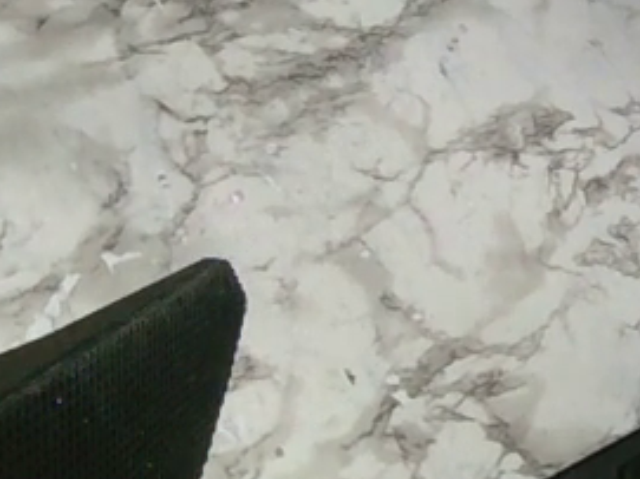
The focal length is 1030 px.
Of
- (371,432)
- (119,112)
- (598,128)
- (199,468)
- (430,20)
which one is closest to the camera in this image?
(199,468)

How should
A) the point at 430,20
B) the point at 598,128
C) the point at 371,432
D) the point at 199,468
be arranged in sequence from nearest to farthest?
the point at 199,468 < the point at 371,432 < the point at 430,20 < the point at 598,128

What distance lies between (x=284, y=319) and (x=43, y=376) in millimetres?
419

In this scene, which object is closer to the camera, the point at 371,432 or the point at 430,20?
the point at 371,432

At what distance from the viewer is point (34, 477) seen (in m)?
0.104

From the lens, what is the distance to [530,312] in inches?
24.05

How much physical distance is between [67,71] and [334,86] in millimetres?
141

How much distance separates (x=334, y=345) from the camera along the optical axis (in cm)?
53.8

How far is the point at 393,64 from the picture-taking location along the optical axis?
59.5 centimetres

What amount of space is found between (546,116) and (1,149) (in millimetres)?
333

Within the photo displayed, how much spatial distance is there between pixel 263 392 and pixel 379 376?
6.6 cm

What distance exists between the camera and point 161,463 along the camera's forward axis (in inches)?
5.22

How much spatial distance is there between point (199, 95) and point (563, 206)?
24.7cm

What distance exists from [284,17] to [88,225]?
157mm

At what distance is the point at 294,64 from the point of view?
56.0 cm

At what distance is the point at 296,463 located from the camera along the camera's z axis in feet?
1.684

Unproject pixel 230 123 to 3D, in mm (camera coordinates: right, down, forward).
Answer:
(-42, -58, 532)

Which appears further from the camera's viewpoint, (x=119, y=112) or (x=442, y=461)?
(x=442, y=461)

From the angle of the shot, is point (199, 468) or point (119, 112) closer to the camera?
point (199, 468)

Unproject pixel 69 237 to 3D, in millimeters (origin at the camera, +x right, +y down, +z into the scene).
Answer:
(-103, -2, 480)

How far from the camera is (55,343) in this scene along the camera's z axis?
119 millimetres

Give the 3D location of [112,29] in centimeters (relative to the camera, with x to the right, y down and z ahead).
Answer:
(-9.4, -9.9, 50.9)

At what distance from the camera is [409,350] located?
56.0 cm
